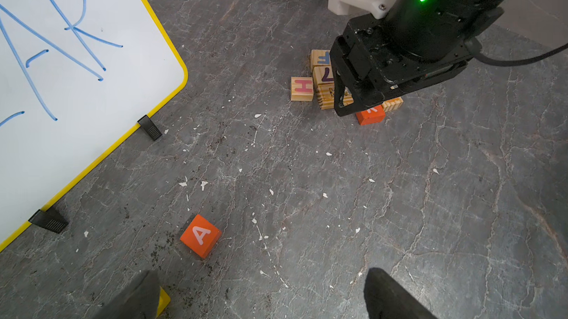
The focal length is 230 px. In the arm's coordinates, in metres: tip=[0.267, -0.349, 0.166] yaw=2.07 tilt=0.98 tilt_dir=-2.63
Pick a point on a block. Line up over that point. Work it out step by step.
Block: pixel (200, 235)
Going straight down, the gripper lands at: (266, 290)
Gap right in the picture ≈ -0.067 m
Gap up in the picture ≈ 0.047 m
Picture right, in the arm's axes = (cos(yaw), sin(yaw)) = (cos(2.07), sin(2.07)) = (-0.479, 0.878)
Picture up, in the arm's axes = (-sin(yaw), cos(yaw)) = (-0.878, -0.479)
Move = gap right · picture right + gap up · picture up = -0.067 · (-0.479, 0.878) + 0.047 · (-0.878, -0.479) = (-0.009, -0.081) m
New position = tip + move = (0.267, -0.349) + (-0.009, -0.081) = (0.258, -0.430) m
Length of the move = √((-0.009)² + (-0.081)²) = 0.081 m
Lined up before the move (within 0.02 m)? 0.081 ≥ 0.02, so no
